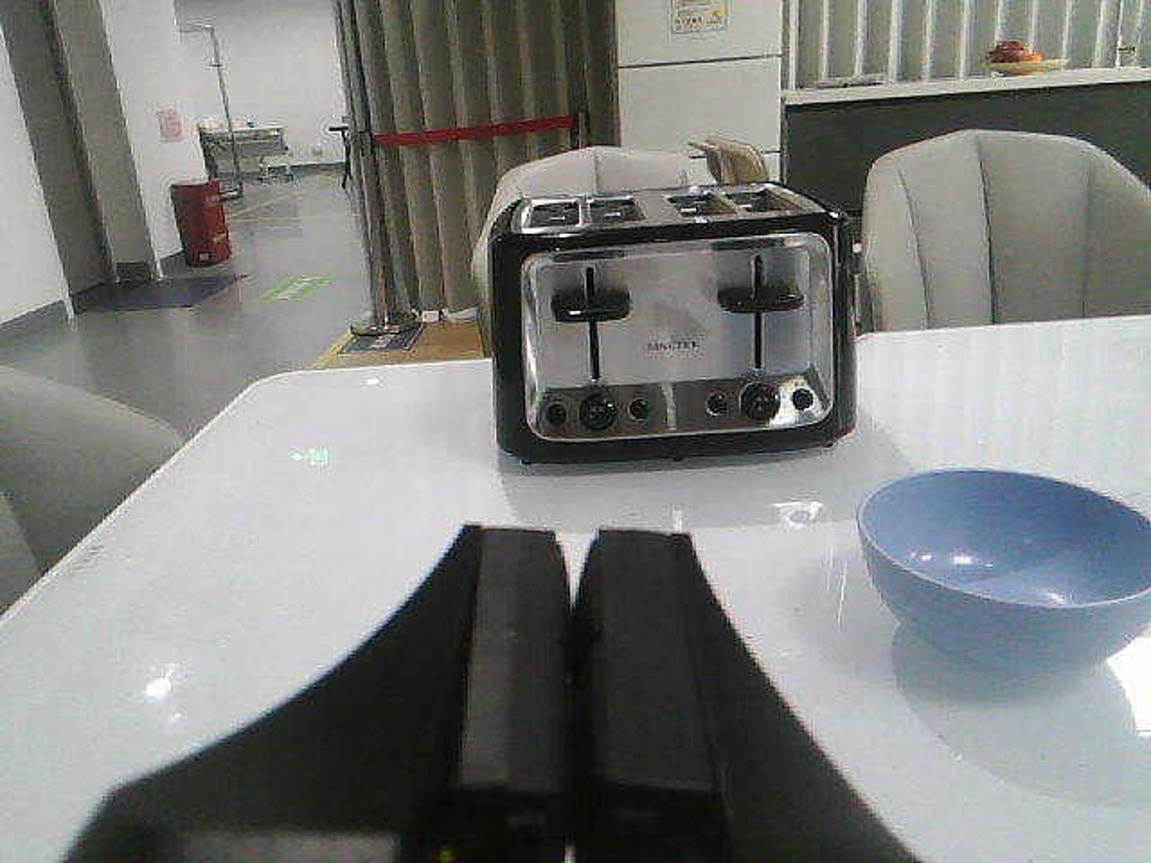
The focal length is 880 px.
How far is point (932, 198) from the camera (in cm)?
134.6
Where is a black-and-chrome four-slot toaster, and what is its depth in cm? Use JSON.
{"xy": [673, 322], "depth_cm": 61.2}
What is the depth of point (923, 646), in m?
0.428
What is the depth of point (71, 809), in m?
0.361
